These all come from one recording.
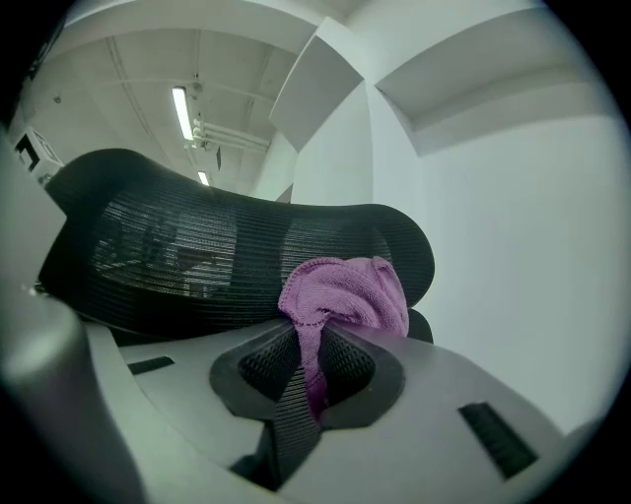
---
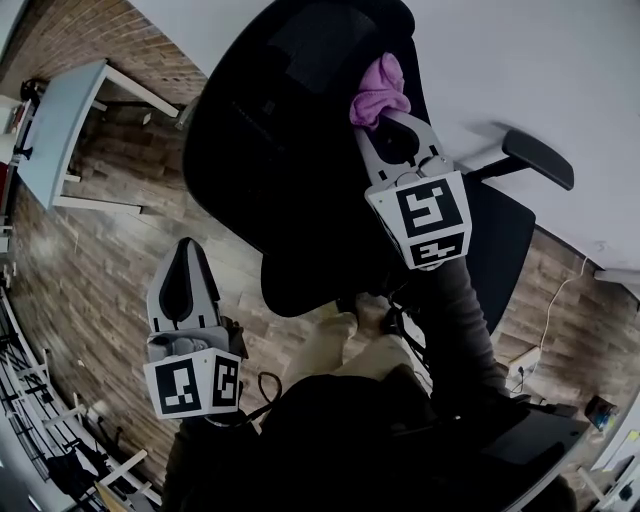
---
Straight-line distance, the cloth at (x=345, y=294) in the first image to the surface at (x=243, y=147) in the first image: 301 cm.
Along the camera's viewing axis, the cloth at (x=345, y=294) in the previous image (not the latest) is 10 cm out.
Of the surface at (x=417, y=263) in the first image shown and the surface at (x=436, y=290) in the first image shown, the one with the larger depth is the surface at (x=436, y=290) in the first image shown.
